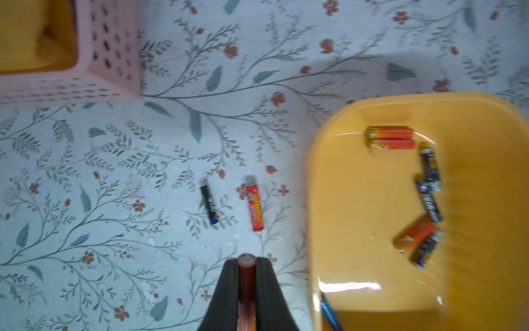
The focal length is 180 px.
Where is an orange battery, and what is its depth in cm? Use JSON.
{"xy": [417, 232], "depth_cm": 19.2}
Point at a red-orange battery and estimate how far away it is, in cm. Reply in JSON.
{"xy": [377, 144], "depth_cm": 19.0}
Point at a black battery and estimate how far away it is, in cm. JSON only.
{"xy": [425, 251], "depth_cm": 19.2}
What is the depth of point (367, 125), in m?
0.193
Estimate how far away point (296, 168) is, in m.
0.210
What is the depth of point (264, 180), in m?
0.212
